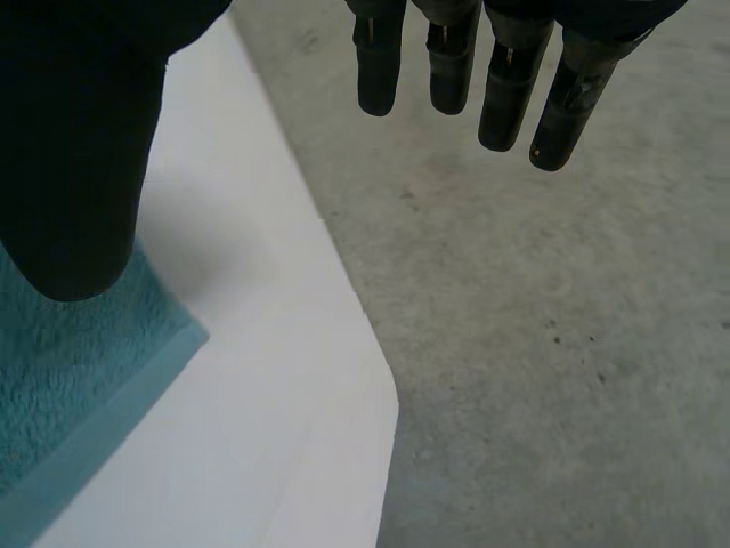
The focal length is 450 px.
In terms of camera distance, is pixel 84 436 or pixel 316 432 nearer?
pixel 84 436

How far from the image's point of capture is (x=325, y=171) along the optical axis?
537 mm

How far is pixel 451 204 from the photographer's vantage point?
20.53 inches

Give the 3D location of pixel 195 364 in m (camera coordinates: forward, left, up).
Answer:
(0.247, 0.091, -0.052)

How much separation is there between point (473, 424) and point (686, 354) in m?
0.264

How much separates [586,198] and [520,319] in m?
0.158

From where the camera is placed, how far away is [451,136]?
0.500m

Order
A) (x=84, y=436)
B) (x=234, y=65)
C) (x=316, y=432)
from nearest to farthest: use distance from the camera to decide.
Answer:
(x=84, y=436), (x=316, y=432), (x=234, y=65)

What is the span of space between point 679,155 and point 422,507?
555mm

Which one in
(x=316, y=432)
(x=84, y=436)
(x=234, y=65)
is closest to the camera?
(x=84, y=436)

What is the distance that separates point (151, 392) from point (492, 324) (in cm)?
43.1

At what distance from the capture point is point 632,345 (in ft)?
1.735

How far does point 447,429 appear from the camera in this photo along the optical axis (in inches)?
23.86

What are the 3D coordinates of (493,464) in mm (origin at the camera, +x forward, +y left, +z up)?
(608, -180, -263)

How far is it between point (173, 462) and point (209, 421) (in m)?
0.034

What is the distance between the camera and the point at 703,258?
0.488 m

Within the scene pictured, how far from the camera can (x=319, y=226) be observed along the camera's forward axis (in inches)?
21.38

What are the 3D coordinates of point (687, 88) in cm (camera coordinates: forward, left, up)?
(44.7, -32.7, 18.2)

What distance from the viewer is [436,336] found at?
57.1 centimetres

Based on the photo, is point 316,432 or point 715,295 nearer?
point 316,432

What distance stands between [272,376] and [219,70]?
322 mm

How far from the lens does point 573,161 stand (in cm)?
48.4
